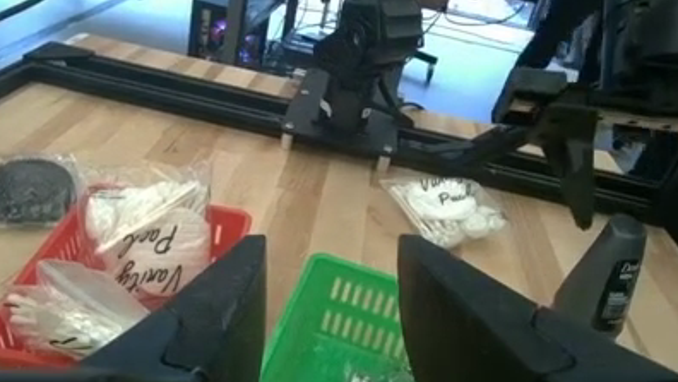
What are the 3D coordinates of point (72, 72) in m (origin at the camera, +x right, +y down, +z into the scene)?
(-0.313, -0.139, 0.619)

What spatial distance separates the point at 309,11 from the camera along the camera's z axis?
3.157 metres

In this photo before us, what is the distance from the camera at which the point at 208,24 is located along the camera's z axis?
7.762ft

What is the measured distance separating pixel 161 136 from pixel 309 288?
29.8 centimetres

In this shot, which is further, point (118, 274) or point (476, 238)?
point (476, 238)

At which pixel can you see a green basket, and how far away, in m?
(341, 321), 0.370 m

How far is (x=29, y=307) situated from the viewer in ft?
0.802

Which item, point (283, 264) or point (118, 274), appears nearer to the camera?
point (118, 274)

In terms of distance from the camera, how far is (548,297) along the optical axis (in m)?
0.475

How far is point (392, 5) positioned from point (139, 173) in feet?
0.934

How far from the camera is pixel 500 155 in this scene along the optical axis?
0.621m

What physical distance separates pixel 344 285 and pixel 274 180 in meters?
0.202

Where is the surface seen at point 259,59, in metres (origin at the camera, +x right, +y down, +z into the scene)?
(-0.363, -0.596, 2.460)

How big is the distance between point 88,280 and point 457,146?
0.470 m

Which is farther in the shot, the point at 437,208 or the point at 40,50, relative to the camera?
the point at 40,50

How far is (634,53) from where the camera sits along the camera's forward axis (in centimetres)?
34.1

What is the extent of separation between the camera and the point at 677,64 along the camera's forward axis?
329mm

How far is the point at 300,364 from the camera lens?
1.154 feet
